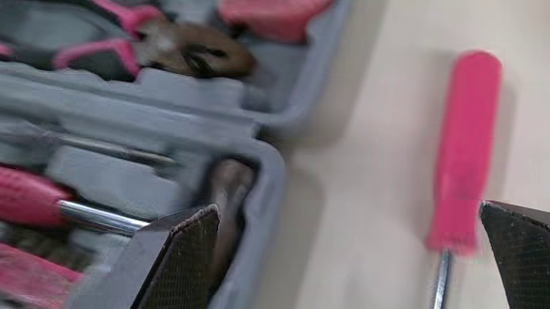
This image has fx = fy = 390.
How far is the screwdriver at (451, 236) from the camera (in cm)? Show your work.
Actual size ≈ 1.7 cm
Endpoints: (429, 233), (477, 241)
Apparent size = √((477 - 429)² + (241 - 233)²) = 49 px
Distance from the camera = focal length · actual size / apparent size = 390 · 1.7 / 49 = 13.5 cm
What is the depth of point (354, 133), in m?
0.17
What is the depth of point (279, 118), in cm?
15.8
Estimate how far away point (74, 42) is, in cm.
19.5
